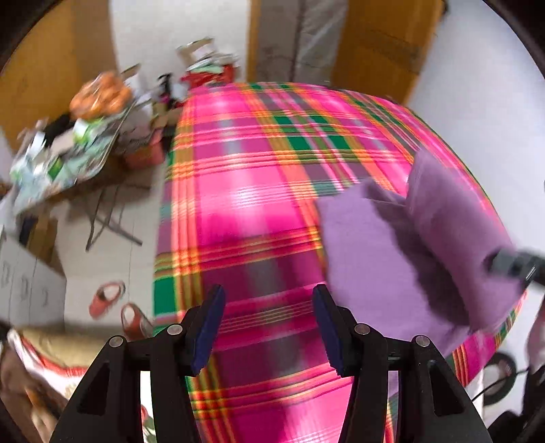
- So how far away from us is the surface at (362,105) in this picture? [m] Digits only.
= 0.459
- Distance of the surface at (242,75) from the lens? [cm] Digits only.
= 119.8
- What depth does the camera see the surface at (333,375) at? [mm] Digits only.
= 151
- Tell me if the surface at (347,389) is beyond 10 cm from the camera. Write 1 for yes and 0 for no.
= 1
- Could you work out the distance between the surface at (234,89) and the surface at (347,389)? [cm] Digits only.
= 60.1
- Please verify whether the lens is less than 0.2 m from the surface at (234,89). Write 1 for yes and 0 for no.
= 0
